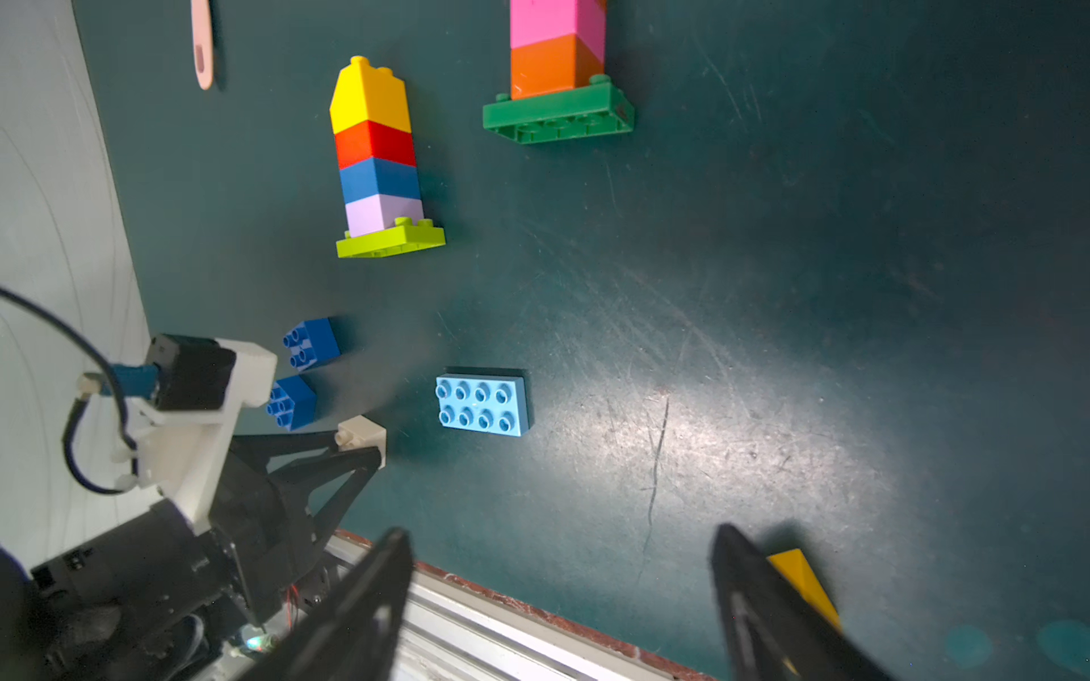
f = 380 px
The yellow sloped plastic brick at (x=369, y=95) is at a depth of 215mm.
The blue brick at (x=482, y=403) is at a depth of 235mm.
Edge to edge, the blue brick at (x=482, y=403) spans 33mm.
